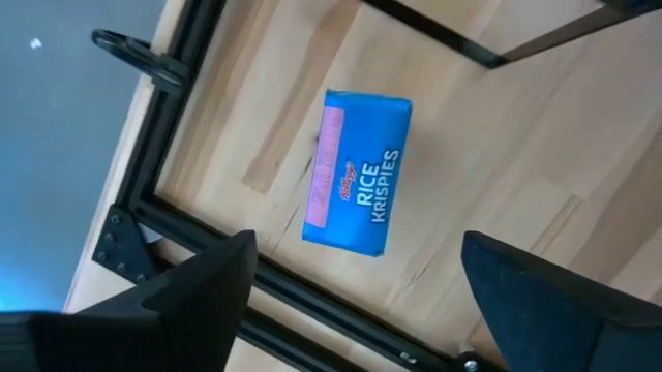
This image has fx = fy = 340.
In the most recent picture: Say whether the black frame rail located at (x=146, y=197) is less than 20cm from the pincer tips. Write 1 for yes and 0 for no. 0
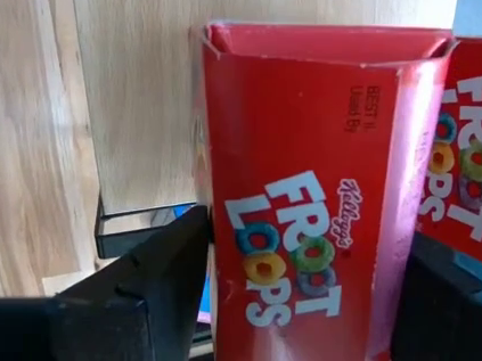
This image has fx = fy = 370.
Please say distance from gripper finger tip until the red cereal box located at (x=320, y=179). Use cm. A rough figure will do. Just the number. 5
